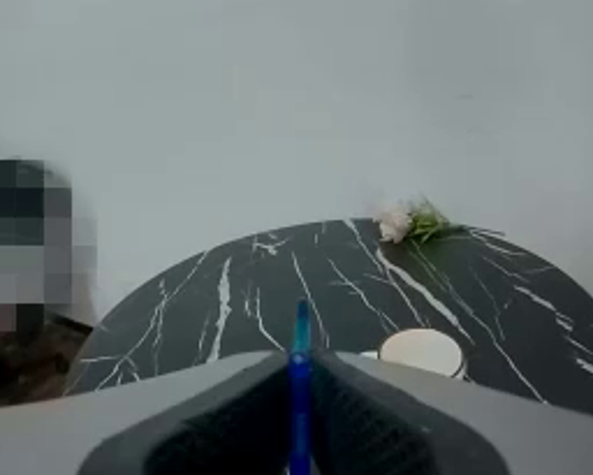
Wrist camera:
| viewer distance to the thin blue star stick located at column 299, row 392 (cm) | 10.7 |
| sensor-to-spot at column 295, row 376 distance (cm) | 10.6 |
| depth of the spot at column 230, row 181 (cm) | 102.6 |
| the spot at column 348, row 181 distance to camera (cm) | 90.3 |
| closer to camera (the spot at column 38, row 35 vs the spot at column 334, row 256) | spot at column 334, row 256 |
